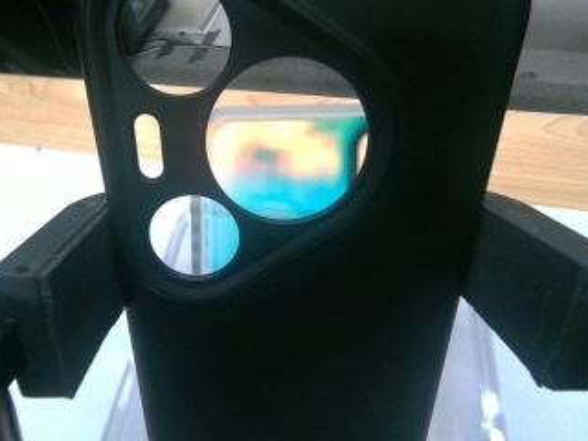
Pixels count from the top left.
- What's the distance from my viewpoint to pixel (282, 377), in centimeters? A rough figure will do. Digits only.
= 10
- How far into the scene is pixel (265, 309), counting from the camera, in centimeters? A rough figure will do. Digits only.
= 9
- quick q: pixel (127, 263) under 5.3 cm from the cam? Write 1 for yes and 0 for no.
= 0
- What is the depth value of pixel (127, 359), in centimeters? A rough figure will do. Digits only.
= 19
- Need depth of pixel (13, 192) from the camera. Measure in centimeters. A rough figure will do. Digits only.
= 25
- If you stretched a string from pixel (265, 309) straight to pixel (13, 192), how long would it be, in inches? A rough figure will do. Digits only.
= 10
